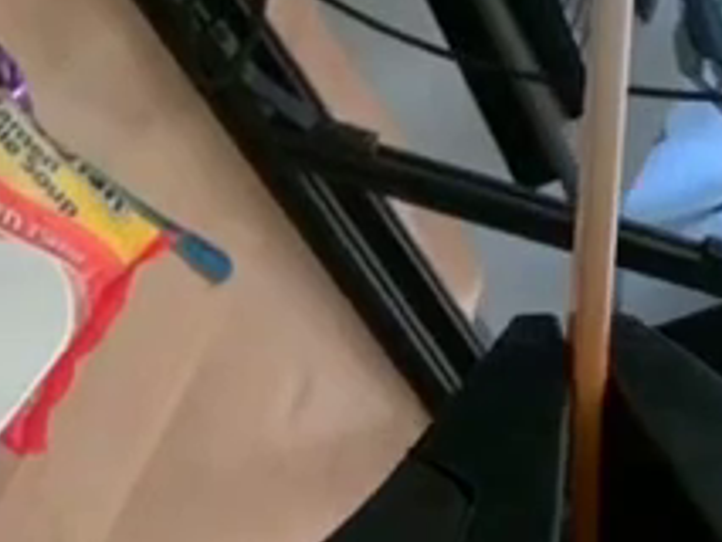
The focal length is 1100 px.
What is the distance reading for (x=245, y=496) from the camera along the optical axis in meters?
0.512

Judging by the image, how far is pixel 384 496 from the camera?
7.1 cm

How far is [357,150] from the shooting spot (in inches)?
23.28

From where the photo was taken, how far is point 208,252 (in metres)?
0.546

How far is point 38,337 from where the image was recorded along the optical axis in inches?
13.06

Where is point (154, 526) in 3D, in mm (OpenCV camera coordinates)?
(-81, 101, 459)

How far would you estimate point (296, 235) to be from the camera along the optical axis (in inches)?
24.32

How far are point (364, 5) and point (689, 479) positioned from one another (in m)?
0.734

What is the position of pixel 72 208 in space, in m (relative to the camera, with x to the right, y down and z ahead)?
(-0.104, -0.024, 0.412)

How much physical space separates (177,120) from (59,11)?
0.266 ft

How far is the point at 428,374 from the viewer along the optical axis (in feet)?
2.209

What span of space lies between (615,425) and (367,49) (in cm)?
68.4

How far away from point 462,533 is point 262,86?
538 millimetres

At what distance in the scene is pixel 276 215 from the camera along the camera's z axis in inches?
23.96

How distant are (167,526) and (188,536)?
0.014 metres

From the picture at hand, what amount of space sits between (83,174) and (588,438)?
1.195 feet

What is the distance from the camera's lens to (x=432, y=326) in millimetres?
692

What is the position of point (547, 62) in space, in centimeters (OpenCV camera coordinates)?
(14.8, -16.5, 85.0)
